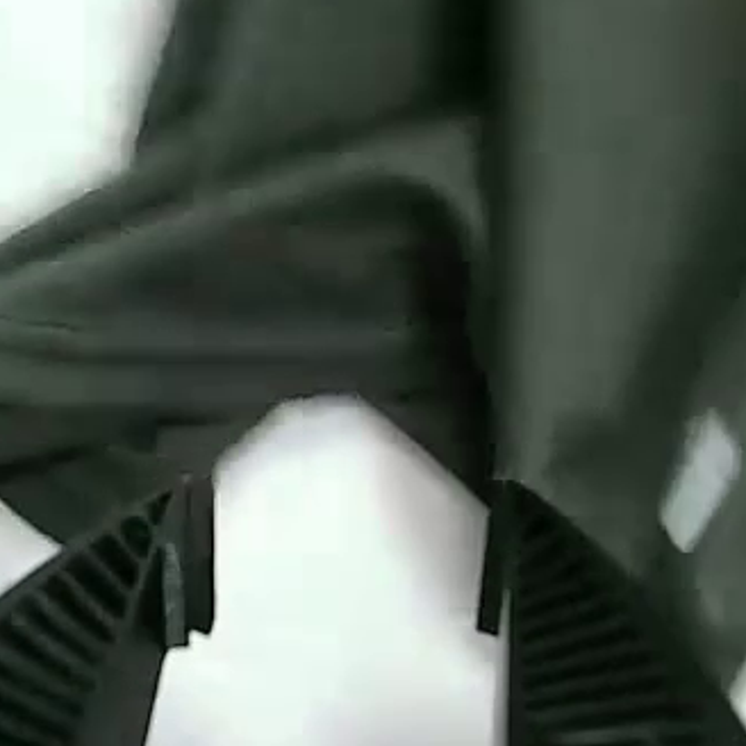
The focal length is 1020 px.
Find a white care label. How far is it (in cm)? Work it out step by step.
Pixel: (708, 471)
Edge pixels: (679, 547), (725, 421)
Span in the image = √((725 − 679)² + (547 − 421)²) = 134 px
Real span ≈ 2.7 cm
Depth = focal length × real span / span in the image = 1020 × 2.7 / 134 = 20.6 cm
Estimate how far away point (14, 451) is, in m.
0.230
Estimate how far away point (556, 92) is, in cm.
19.4
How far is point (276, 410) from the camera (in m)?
0.221
